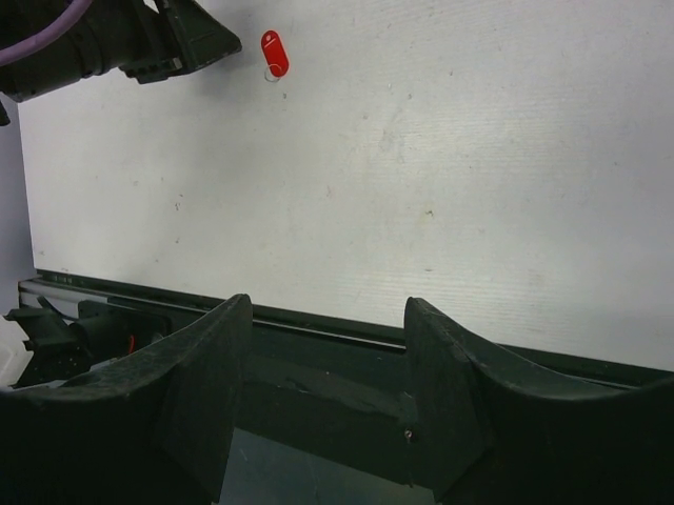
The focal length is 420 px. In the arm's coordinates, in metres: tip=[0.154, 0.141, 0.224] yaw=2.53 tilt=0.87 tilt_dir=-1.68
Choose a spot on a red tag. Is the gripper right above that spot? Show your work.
Red tag: at (272, 47)
Where the gripper would land: (465, 241)
Offset right in the picture ≈ -0.188 m
Offset up in the picture ≈ 0.181 m
Picture right, in the arm's axes = (cos(yaw), sin(yaw)) = (cos(2.53), sin(2.53)) = (-0.819, 0.574)
Picture up, in the arm's axes = (-sin(yaw), cos(yaw)) = (-0.574, -0.819)
Move = offset right × picture right + offset up × picture up = -0.188 × (-0.819, 0.574) + 0.181 × (-0.574, -0.819) = (0.050, -0.256) m
Goal = tip + move = (0.154, 0.141) + (0.050, -0.256) = (0.204, -0.115) m
Distance to move = √(0.050² + (-0.256)²) = 0.261 m
Lined up (within 0.02 m)? 0.261 ≥ 0.02, so no
